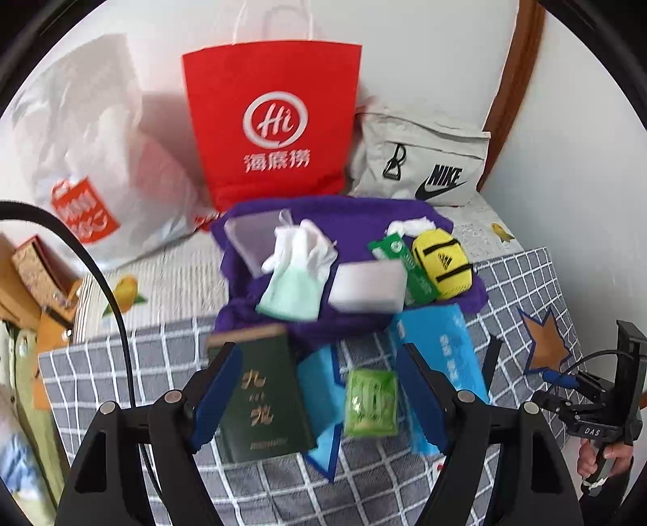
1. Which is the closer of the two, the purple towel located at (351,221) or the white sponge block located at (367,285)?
The white sponge block
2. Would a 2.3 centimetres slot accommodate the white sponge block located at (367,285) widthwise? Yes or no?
No
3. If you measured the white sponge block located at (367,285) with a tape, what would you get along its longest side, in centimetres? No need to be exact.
8 centimetres
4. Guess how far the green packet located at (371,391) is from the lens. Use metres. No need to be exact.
0.23 metres
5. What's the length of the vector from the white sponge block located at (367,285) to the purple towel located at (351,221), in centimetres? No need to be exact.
16 centimetres
